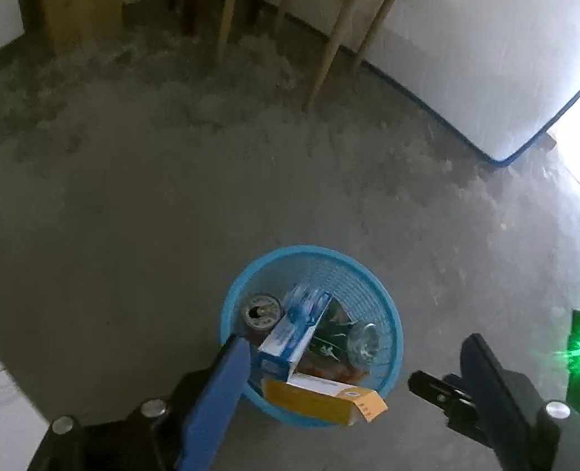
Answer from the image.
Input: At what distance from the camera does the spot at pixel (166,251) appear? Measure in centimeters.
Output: The spot at pixel (166,251) sits about 67.4 centimeters away.
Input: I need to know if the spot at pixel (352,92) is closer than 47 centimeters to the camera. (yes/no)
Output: No
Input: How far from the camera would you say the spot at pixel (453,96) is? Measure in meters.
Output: The spot at pixel (453,96) sits about 1.069 meters away.
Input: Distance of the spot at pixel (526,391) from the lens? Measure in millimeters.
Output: It's roughly 72 millimeters from the lens.
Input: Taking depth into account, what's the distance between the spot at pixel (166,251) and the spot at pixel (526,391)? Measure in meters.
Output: Just about 0.682 meters.
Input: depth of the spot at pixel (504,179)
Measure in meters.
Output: Approximately 1.122 meters.
